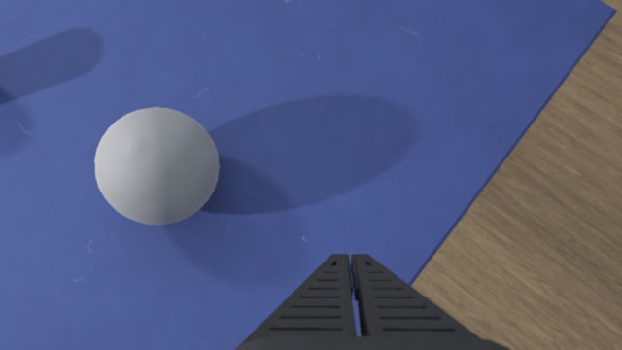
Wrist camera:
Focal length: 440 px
* **closer to viewer pixel <205, 5> vs pixel <573, 260>:** Pixel <205, 5>
* **more distant of pixel <574, 334> / the ball at <156, 165>:** Pixel <574, 334>
* **Euclidean the ball at <156, 165>–pixel <548, 237>:** 116.5 centimetres
* **depth reading for pixel <31, 51>:** 27.5 centimetres
* **pixel <548, 237> depth estimate:** 112.3 centimetres
* **pixel <580, 187> depth estimate:** 115.5 centimetres
